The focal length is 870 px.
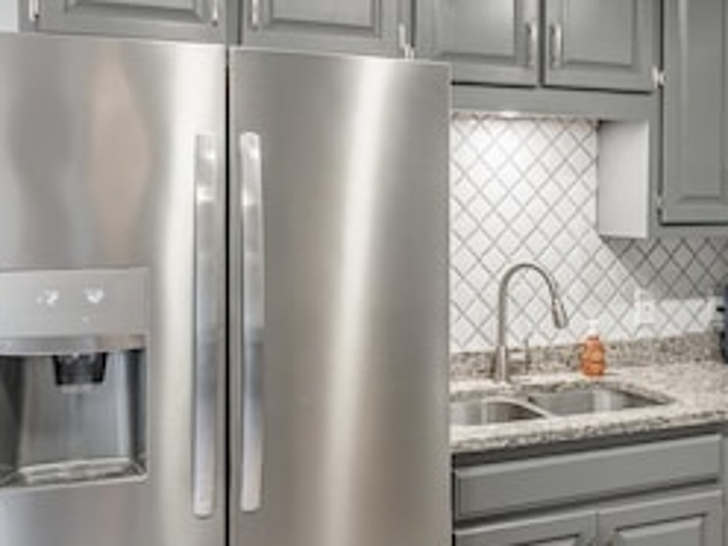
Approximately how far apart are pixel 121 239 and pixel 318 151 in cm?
42

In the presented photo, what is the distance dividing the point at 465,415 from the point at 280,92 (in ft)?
4.16

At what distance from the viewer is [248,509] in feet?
5.89

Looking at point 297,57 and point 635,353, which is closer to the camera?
point 297,57

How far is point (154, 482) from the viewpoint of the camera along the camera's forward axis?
5.74ft

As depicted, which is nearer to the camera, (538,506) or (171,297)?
(171,297)

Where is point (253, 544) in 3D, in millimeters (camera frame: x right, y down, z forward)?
(-215, 551, 1804)

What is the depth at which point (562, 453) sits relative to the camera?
2.25m

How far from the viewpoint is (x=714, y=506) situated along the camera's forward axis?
2402mm

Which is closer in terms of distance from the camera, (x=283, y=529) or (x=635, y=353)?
(x=283, y=529)

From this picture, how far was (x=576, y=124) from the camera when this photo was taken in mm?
2981

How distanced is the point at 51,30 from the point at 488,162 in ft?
4.50

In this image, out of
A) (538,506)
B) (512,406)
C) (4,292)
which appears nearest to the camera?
(4,292)

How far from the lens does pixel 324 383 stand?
6.01ft

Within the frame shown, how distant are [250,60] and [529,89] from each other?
3.49 feet

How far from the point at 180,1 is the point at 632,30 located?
1372 millimetres

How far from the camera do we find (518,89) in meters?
2.54

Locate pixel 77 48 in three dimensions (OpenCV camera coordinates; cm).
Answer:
(-53, -42, 170)

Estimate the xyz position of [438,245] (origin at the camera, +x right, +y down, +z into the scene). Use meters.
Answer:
(0.17, -0.06, 1.92)

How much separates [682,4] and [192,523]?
7.07ft

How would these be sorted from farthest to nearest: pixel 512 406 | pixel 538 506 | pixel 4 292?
pixel 512 406, pixel 538 506, pixel 4 292

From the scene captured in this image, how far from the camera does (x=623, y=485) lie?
2.31m

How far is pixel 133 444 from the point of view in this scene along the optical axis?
71.2 inches
